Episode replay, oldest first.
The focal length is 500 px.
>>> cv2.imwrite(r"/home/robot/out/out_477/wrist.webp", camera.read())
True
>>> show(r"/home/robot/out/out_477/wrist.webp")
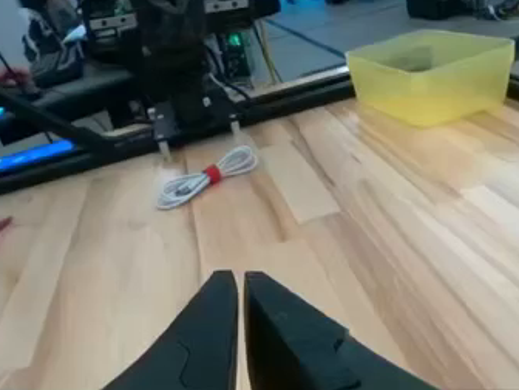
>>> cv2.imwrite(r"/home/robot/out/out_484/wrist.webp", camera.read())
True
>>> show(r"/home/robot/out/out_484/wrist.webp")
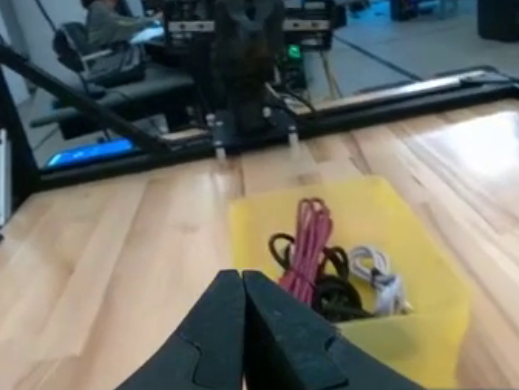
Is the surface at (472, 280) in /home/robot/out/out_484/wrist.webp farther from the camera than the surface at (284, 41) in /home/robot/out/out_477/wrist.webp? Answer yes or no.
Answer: No
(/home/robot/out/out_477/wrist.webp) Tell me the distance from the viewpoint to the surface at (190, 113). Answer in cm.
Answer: ~72.2 cm
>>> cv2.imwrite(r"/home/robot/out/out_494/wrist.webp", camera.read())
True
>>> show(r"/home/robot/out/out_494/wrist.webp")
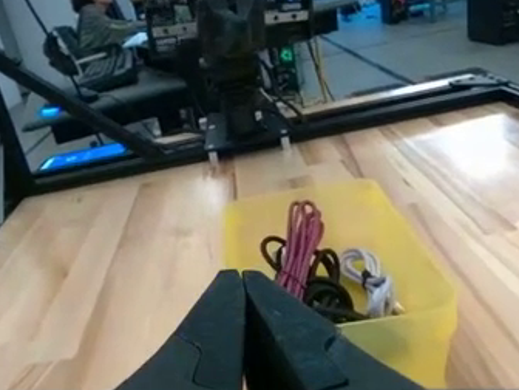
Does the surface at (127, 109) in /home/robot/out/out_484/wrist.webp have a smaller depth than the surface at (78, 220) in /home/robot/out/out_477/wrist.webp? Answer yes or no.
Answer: No
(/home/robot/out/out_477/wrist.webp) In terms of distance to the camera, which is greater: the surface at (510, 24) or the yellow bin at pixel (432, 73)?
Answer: The surface at (510, 24)
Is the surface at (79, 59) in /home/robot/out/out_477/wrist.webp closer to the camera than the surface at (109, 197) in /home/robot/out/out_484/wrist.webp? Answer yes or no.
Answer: No
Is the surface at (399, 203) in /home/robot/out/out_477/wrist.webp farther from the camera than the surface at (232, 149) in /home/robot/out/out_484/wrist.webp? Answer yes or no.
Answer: No
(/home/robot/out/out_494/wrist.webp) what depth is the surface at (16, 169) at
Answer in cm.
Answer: ~73.2 cm
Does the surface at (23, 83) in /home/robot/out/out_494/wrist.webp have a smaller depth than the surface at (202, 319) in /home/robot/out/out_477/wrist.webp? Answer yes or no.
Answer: No
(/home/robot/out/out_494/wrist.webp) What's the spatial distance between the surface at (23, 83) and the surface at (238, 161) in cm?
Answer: ~33.1 cm
